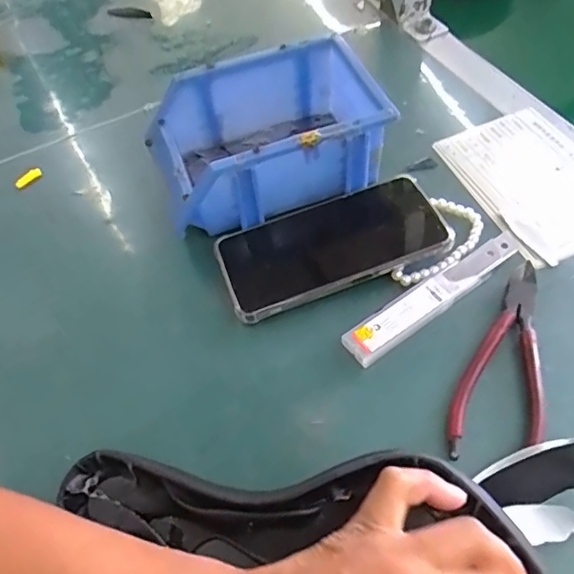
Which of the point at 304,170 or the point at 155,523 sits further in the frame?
the point at 304,170

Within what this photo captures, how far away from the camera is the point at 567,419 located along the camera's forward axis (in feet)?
1.11

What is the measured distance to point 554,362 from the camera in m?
0.35

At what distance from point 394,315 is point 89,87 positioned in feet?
1.37

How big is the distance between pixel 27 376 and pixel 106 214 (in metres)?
0.14

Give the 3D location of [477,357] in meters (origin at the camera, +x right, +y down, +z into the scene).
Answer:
(0.122, 0.045, 0.346)

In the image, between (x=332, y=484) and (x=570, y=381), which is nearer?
(x=332, y=484)

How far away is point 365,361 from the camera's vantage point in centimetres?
35.3

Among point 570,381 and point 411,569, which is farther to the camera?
point 570,381

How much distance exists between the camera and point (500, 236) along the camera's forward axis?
0.41 metres

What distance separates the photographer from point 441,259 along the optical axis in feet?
1.31

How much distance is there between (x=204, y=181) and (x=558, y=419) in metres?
0.28

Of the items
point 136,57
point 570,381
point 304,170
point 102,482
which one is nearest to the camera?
point 102,482

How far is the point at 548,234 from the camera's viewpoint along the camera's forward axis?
1.337 feet

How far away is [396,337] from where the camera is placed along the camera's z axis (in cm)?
36.0

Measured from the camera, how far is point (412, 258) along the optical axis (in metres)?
0.40

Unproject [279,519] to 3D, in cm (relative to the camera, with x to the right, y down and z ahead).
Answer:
(-0.4, 11.1, 25.8)

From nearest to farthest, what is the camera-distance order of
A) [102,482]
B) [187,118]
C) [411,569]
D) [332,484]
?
[411,569] < [332,484] < [102,482] < [187,118]

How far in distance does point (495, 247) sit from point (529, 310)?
5.8cm

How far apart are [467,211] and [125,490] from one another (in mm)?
314

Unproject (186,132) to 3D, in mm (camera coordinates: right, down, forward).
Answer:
(-88, -134, 468)

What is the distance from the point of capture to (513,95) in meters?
0.53

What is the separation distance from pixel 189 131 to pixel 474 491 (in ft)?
1.19
